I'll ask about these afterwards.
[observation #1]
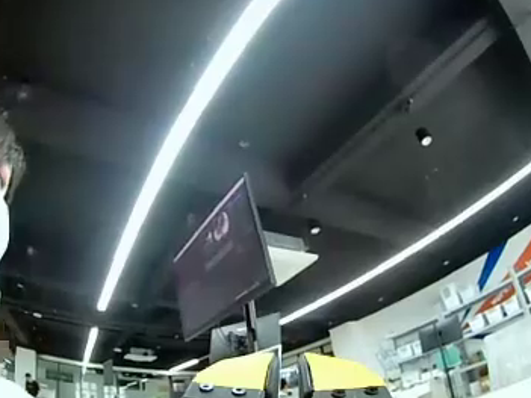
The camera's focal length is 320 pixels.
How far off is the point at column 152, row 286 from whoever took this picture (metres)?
4.63m

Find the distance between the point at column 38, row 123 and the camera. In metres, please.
2.48m

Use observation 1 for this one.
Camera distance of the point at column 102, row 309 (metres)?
4.62m

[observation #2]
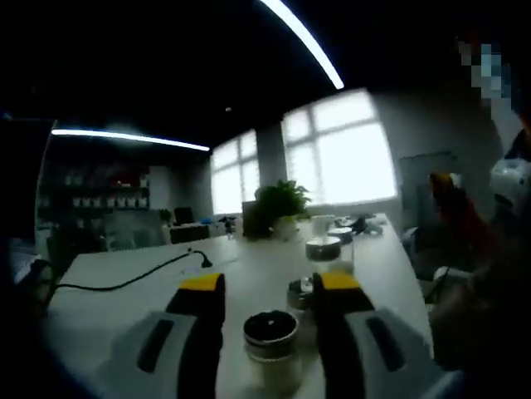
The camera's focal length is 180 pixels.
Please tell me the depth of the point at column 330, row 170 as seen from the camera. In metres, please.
2.59m

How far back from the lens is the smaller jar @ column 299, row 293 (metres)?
0.17m

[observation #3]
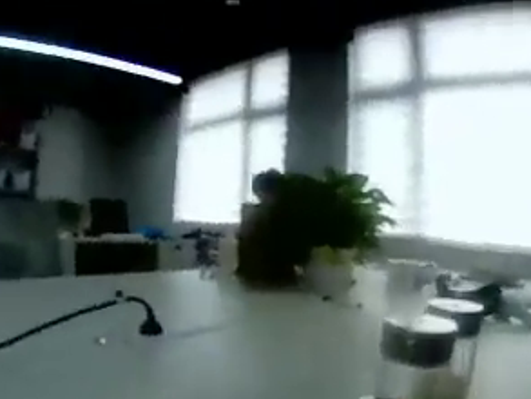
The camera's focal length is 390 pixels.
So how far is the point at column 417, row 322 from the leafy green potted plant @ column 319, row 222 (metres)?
0.87m

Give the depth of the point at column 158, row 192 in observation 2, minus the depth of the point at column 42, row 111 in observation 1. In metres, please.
2.06m

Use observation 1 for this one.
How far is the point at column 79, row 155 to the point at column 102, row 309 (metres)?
3.06m

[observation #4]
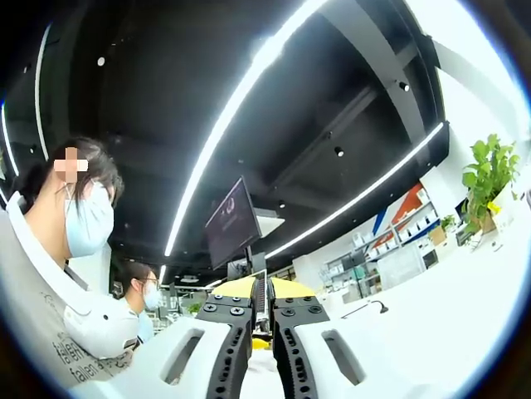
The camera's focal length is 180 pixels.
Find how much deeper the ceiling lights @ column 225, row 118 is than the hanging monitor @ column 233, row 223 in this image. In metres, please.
0.65m

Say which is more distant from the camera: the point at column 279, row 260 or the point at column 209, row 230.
The point at column 279, row 260

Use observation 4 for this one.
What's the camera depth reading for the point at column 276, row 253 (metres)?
5.36m

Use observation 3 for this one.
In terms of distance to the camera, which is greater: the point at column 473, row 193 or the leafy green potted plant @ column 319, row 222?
The point at column 473, row 193

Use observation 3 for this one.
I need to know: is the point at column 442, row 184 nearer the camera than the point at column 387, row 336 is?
No

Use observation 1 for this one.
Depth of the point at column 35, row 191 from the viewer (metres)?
3.07m

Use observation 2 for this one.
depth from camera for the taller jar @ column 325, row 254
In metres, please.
0.23m

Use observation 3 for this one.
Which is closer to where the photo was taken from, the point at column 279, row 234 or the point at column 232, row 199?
The point at column 279, row 234

